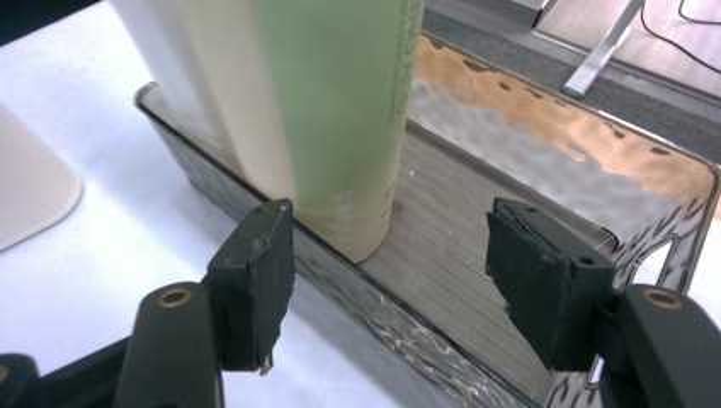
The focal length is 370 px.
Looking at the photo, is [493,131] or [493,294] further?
[493,131]

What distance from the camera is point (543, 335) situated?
0.259ft

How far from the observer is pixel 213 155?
0.627ft

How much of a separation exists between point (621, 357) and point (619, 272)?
0.174 meters

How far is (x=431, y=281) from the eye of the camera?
0.222 m

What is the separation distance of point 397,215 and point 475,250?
0.055 metres

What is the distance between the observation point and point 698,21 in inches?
58.15

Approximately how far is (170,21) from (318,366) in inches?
6.83

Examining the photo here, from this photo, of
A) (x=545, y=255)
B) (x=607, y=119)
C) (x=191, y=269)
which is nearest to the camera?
(x=545, y=255)

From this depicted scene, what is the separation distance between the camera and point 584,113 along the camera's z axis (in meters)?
0.202

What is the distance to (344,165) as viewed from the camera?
0.140 meters

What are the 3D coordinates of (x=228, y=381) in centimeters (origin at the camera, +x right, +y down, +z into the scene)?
(-6.8, 9.3, 19.2)

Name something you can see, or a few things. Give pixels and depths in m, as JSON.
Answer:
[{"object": "green pump bottle", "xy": [340, 109], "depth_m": 0.119}, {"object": "metal tray", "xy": [545, 145], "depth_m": 0.231}]

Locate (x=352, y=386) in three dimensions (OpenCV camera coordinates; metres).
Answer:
(-0.004, 0.095, 0.191)

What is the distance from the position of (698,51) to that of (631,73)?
0.318 metres

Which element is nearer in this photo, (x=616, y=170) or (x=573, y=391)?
(x=573, y=391)

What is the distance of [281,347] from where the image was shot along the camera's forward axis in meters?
0.201

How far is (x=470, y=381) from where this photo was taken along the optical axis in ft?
0.475
